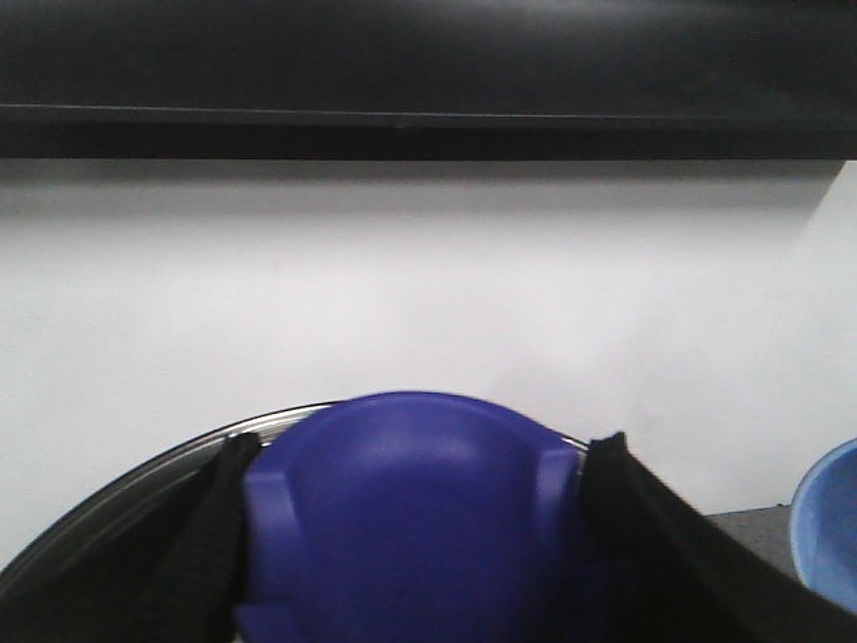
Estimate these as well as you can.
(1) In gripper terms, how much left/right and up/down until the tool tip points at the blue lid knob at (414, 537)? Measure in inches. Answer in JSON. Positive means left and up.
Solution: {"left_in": 0.1, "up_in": -0.1}
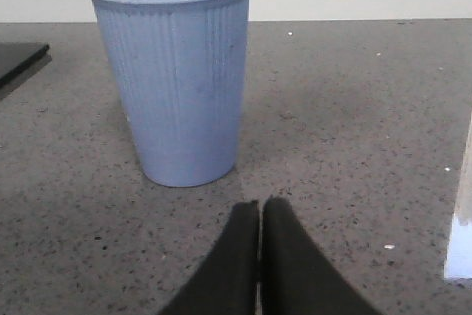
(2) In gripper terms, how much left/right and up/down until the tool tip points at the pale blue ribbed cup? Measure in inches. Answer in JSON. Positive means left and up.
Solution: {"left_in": 1.7, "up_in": 0.1}
